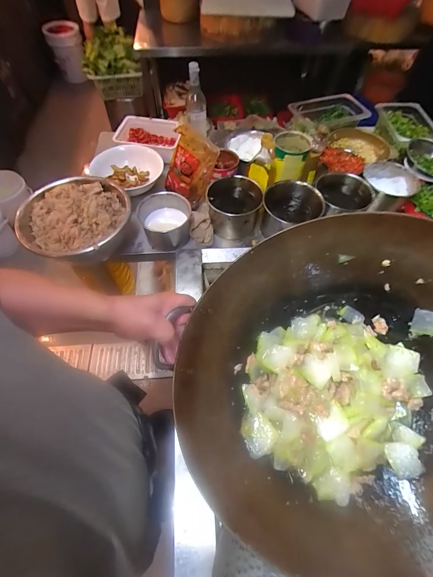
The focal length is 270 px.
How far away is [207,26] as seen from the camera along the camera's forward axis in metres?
1.250

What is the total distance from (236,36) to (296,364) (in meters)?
1.593

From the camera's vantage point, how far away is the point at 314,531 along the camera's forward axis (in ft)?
1.332

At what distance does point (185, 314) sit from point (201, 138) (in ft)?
1.716

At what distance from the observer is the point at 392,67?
6.388ft

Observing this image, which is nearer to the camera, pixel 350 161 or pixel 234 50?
pixel 350 161

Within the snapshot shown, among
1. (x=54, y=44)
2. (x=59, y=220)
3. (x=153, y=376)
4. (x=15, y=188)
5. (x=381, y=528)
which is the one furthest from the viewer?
(x=54, y=44)

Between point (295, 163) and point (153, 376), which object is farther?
point (153, 376)

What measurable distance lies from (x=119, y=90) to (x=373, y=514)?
2.090m

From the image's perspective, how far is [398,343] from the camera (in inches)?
17.60

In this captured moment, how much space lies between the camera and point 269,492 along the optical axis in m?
0.425

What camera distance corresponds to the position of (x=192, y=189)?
2.553 ft

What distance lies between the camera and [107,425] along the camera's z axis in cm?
32.9

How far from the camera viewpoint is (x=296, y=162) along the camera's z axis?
2.312 ft

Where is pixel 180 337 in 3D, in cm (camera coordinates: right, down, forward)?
(-5.1, 7.1, 39.1)

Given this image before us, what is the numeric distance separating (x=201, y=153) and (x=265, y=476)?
727 millimetres

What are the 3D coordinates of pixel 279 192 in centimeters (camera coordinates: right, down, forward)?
(17.6, -26.8, 76.2)

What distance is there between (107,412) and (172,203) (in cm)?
55.8

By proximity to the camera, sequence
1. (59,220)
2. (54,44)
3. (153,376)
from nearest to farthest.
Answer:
(59,220) → (153,376) → (54,44)

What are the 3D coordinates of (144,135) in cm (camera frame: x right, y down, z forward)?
(-25.2, -53.6, 95.1)

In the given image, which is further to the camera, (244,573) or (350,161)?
(350,161)

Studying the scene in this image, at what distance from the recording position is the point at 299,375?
17.70 inches

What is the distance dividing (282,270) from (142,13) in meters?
1.710
